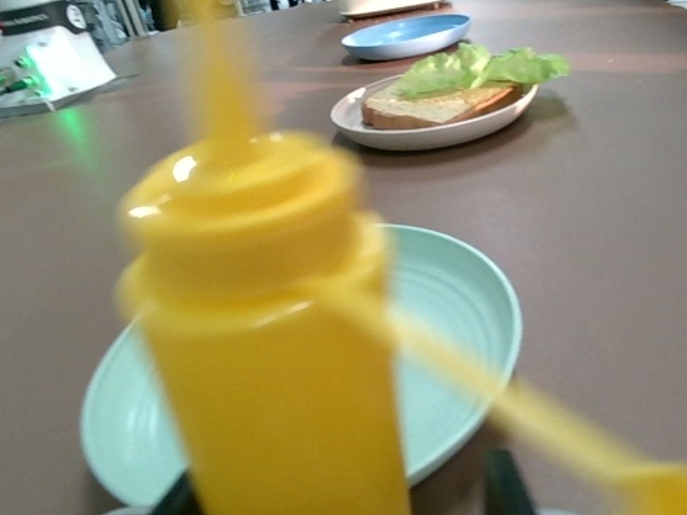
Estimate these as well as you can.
[request] What's the planar correction from the current tool axis to the yellow squeeze bottle? Report lengths in mm. Spell it out.
[reply] left thirteen millimetres and up seventy-four millimetres
[request] What's the planar correction from the current tool axis to the mint-green plate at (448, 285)? Report lengths in mm. Spell it out.
[reply] right thirty-eight millimetres and up thirty-three millimetres
[request] What's the planar correction from the current tool axis to the toast? Report lengths in mm. Spell it out.
[reply] right three millimetres and up one hundred sixty-four millimetres
[request] how much further forward from the fingertips to the toast
Report lengths in mm. Spell it out.
[reply] four hundred one millimetres
[request] Estimate how much forward motion is left before the fingertips draw even with the mint-green plate. Report lengths in mm. Spell it out.
[reply] one hundred thirty-nine millimetres
